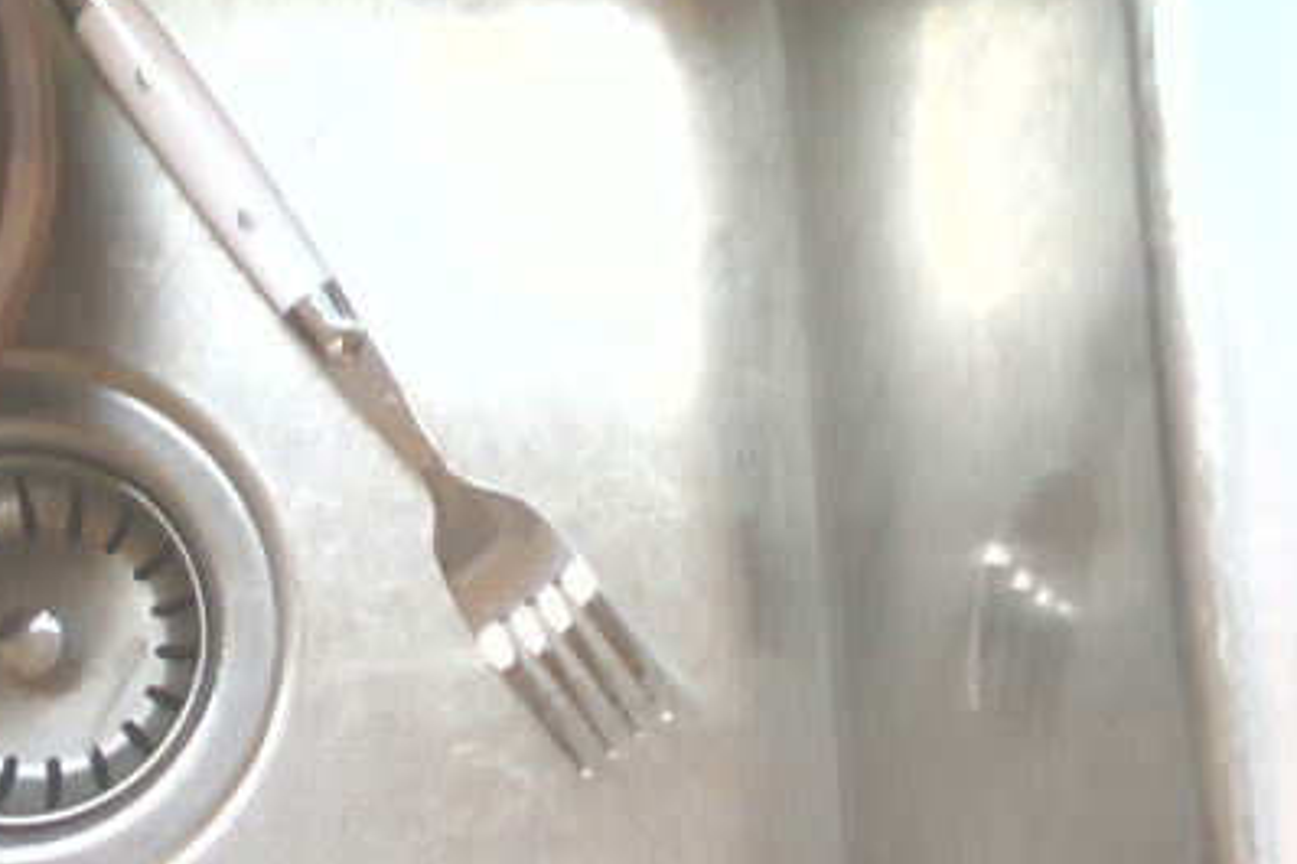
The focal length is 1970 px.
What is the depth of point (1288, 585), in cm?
20.6
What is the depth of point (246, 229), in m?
0.405
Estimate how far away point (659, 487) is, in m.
0.404
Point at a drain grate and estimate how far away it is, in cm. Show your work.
Pixel: (17, 614)
Endpoints: (19, 458), (19, 826)
Span in pixels = 826 - 458 = 368 px
Real span ~ 7.7 cm
Depth = focal length * real span / span in pixels = 1970 * 7.7 / 368 = 41.2 cm
